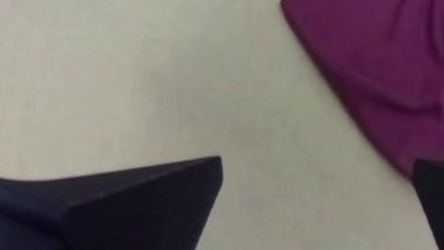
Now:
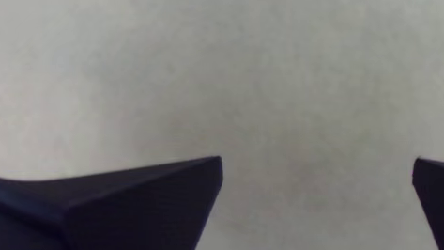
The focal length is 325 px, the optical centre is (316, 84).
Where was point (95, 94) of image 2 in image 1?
hidden
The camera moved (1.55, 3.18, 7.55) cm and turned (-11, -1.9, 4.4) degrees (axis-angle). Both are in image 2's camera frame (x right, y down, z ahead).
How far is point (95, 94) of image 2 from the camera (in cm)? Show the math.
In image 1: hidden, so can't triangulate
Depth ≈ 13.5 cm
